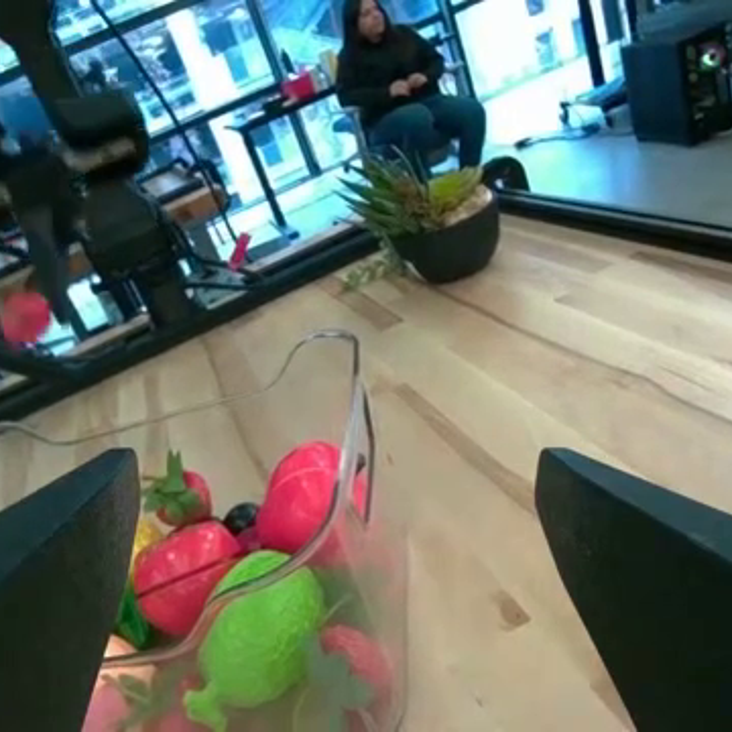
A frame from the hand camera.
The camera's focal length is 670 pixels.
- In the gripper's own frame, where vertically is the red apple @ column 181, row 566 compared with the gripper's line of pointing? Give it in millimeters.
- 135 mm down in the wrist view.
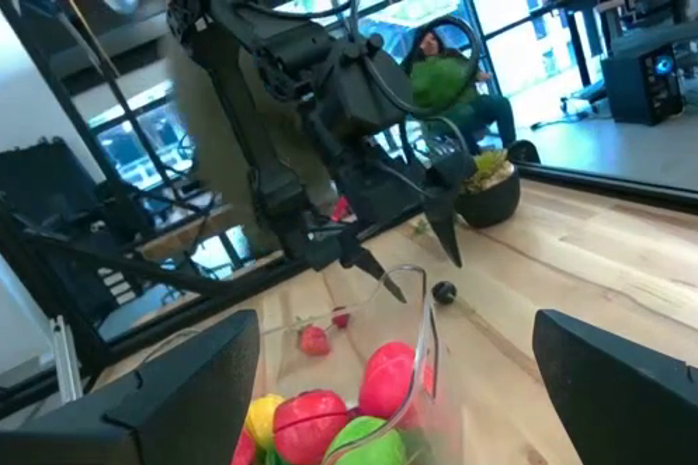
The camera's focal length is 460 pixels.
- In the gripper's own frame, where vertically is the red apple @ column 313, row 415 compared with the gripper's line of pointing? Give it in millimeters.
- 157 mm down in the wrist view.
